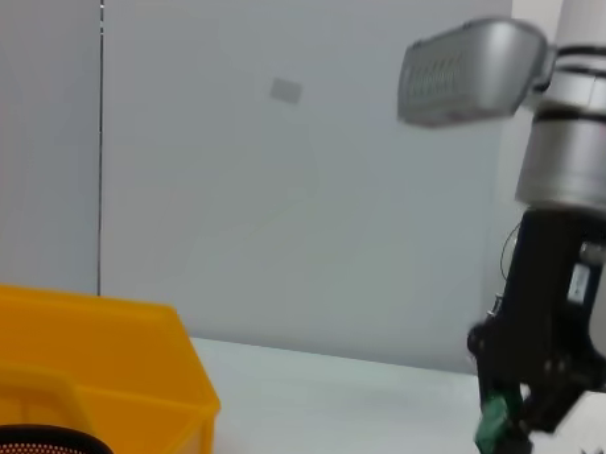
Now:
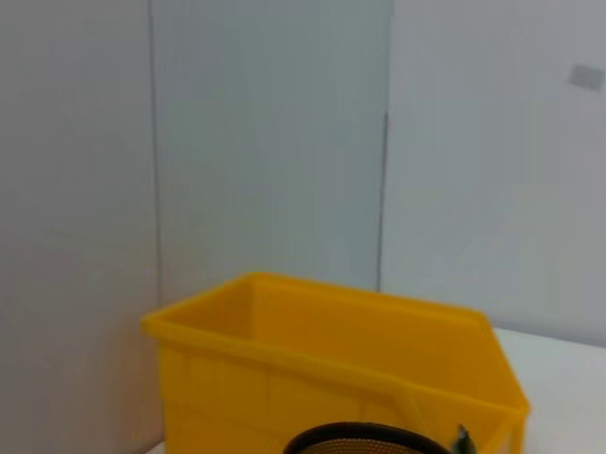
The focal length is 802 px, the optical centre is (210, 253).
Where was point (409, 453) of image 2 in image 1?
out of view
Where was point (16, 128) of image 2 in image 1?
out of view
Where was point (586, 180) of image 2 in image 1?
[288, 190]
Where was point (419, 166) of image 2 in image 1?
[134, 177]
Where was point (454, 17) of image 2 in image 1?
[162, 26]
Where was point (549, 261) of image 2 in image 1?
[259, 271]
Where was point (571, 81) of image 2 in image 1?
[271, 93]
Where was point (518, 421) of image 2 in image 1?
[205, 419]
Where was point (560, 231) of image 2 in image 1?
[267, 241]
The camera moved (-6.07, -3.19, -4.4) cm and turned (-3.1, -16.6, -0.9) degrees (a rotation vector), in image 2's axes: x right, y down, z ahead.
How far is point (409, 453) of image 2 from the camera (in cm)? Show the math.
In image 1: out of view, so can't triangulate
Estimated depth ≈ 41.2 cm
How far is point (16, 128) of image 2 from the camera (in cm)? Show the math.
In image 1: out of view, so can't triangulate
Estimated depth ≈ 47.0 cm
